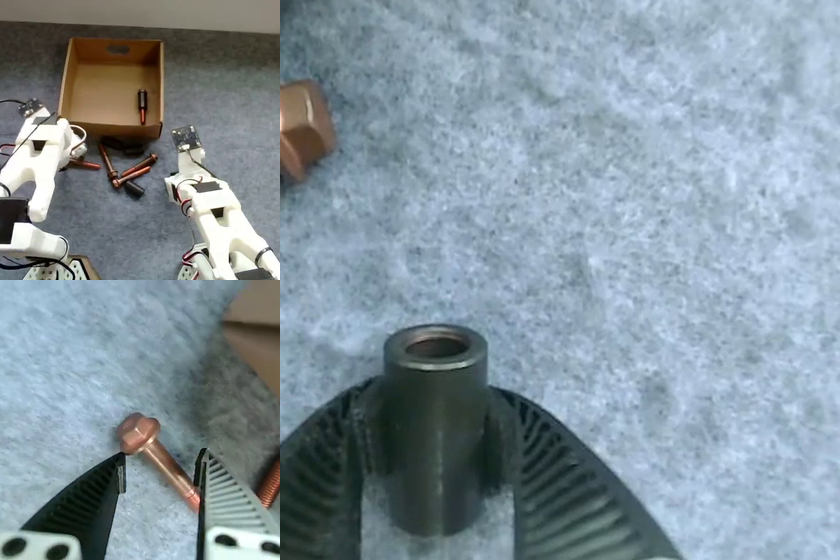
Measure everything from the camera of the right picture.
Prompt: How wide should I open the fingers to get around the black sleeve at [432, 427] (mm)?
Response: 21

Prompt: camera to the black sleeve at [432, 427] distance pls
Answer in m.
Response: 0.105

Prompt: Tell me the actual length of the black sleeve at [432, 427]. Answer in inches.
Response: 1.5

